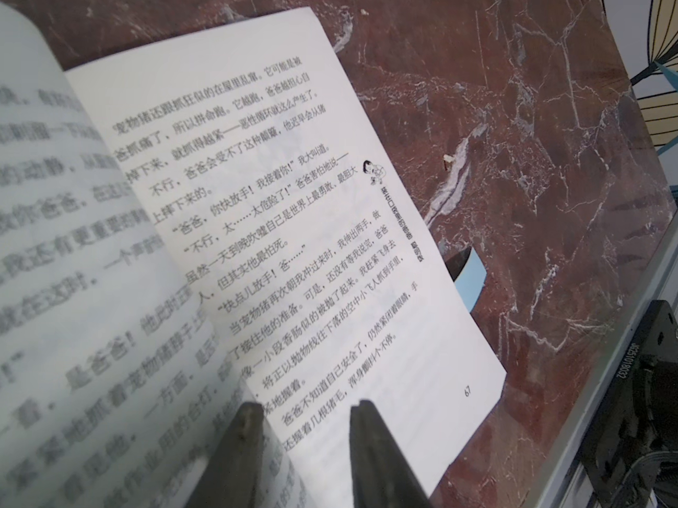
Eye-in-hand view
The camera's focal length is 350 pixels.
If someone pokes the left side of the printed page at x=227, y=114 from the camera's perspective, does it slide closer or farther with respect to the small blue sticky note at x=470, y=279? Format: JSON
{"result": "closer"}
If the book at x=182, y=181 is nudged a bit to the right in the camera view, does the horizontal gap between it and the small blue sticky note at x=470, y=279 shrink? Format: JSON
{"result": "yes"}
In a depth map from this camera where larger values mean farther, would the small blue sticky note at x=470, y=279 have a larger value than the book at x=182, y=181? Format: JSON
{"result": "yes"}
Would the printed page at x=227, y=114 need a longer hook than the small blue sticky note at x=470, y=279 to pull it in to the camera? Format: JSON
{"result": "no"}
